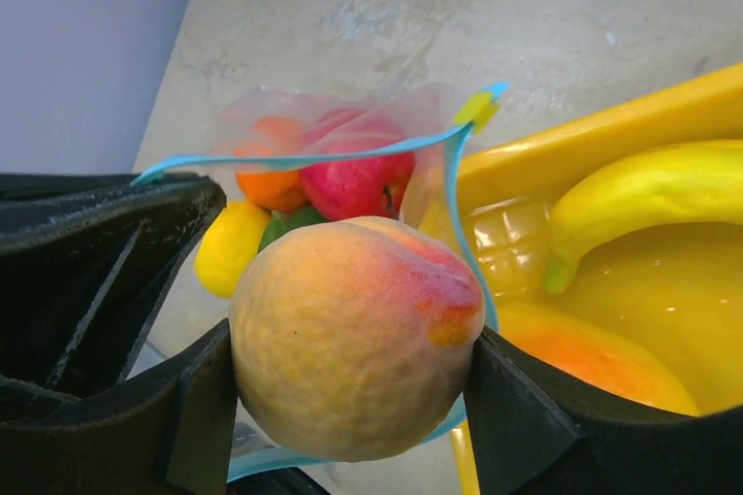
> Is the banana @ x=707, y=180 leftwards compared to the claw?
No.
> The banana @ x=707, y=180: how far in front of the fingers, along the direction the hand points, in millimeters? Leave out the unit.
70
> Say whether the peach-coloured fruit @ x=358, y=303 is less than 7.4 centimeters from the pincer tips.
Yes.
